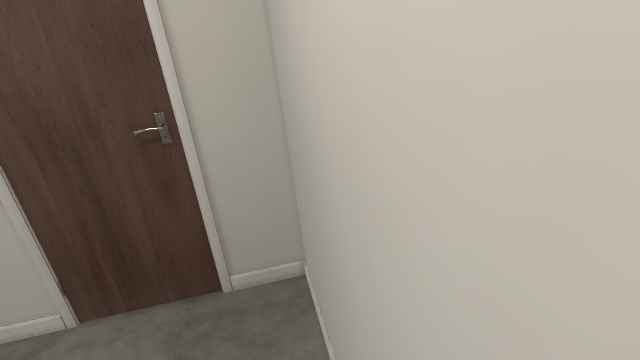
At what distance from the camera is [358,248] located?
74.1 cm

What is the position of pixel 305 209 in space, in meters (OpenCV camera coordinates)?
(-0.065, 0.131, 1.647)

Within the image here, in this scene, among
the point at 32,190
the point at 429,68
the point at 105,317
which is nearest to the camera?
the point at 429,68

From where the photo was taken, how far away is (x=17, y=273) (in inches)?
73.39

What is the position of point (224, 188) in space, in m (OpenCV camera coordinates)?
(-0.497, 0.044, 1.925)

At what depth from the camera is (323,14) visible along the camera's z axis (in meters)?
0.666

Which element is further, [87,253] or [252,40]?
[87,253]

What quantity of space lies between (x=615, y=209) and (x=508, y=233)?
0.287 feet

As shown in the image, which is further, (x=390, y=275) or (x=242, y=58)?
(x=242, y=58)

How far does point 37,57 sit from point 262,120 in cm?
96.0

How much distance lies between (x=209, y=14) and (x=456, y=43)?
61.99 inches

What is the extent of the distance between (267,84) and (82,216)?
1121 mm

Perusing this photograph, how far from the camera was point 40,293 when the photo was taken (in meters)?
1.931

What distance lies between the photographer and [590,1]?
170 millimetres

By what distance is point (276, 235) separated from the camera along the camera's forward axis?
2099 mm

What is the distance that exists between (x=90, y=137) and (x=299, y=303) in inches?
51.84

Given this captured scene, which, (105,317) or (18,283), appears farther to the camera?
(105,317)

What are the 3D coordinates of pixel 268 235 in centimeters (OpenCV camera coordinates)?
(-29.1, 31.3, 208.8)

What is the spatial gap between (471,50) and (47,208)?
208.5 cm

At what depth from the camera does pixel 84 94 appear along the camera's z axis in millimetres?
1624

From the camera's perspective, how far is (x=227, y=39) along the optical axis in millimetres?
1659

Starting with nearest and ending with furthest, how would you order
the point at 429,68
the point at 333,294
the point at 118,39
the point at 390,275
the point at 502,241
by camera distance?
the point at 502,241, the point at 429,68, the point at 390,275, the point at 333,294, the point at 118,39

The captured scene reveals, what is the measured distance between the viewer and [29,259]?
1.850 metres
